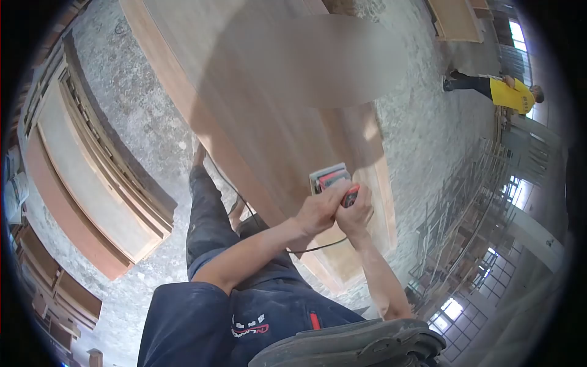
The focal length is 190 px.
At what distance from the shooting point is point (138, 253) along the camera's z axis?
85.1cm

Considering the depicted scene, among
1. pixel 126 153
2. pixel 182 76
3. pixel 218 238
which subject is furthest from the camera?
pixel 126 153

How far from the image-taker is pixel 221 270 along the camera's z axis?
293mm

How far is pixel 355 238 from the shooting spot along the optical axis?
1.421ft

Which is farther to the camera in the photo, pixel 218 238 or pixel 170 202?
pixel 170 202

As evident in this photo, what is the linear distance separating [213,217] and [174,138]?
0.689 m

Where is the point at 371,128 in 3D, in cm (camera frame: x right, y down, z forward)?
(24.8, -18.9, 53.4)

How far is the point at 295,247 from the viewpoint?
0.618 m

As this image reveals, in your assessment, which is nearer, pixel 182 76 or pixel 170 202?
pixel 182 76

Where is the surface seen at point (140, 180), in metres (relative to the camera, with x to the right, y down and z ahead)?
(-0.906, -0.050, 0.856)

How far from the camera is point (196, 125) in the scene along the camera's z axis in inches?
14.03

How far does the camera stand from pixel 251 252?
1.128 ft

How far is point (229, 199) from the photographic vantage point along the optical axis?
1180mm

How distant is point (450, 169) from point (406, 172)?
1.605 m

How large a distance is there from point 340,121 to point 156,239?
1146 mm

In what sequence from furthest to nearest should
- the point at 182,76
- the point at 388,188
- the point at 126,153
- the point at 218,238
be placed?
the point at 126,153, the point at 388,188, the point at 218,238, the point at 182,76

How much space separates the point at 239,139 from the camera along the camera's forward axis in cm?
40.5

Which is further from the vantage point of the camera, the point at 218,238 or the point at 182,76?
the point at 218,238

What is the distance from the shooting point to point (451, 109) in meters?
1.744

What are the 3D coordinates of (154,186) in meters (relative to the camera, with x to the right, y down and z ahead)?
(-0.847, -0.015, 0.929)

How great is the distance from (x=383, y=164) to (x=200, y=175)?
70.9 cm

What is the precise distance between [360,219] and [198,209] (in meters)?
0.476

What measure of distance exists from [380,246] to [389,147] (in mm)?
1066
